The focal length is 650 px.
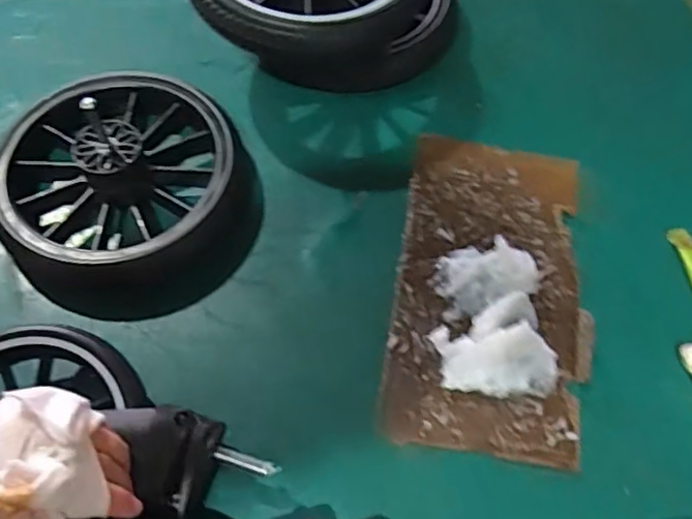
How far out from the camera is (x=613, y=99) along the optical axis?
70.4 cm

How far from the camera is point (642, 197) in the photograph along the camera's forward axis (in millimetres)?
664

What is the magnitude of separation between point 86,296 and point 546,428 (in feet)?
1.28

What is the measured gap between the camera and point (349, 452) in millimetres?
504

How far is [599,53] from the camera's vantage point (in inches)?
28.10

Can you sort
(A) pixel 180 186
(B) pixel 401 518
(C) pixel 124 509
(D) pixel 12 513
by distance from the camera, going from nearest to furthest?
(D) pixel 12 513 → (C) pixel 124 509 → (B) pixel 401 518 → (A) pixel 180 186

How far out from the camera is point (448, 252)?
0.58 meters

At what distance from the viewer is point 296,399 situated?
1.718ft

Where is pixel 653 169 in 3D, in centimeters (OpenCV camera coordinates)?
(31.0, -9.1, 67.7)

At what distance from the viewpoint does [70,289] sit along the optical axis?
53.9 cm

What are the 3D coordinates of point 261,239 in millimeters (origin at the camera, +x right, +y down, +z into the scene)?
(-78, -18, 590)

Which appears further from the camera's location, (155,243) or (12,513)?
(155,243)

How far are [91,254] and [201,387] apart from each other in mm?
142

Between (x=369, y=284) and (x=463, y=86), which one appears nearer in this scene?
(x=369, y=284)

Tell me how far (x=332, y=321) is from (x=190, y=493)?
0.581ft

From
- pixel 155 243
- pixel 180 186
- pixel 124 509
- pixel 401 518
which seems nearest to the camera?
pixel 124 509

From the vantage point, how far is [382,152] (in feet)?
2.10

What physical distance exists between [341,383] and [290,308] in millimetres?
78

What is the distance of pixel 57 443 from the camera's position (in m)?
0.38

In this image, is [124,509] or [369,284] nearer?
[124,509]

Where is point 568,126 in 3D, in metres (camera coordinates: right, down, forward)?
(0.231, -0.138, 0.693)

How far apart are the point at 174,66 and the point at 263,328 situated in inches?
12.47

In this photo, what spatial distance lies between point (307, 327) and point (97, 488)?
0.701 ft
